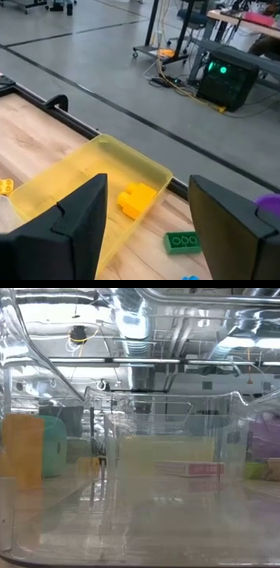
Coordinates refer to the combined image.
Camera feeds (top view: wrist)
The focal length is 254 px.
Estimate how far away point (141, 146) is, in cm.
208.2
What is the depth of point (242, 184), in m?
1.914
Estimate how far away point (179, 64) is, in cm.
371.0
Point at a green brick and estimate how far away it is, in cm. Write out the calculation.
Pixel: (182, 241)
Endpoints: (182, 232), (183, 253)
Apparent span = sqrt((183 - 182)^2 + (253 - 232)^2) = 21 px
Actual span: about 3.6 cm
Depth = focal length * actual span / apparent span = 254 * 3.6 / 21 = 43.5 cm
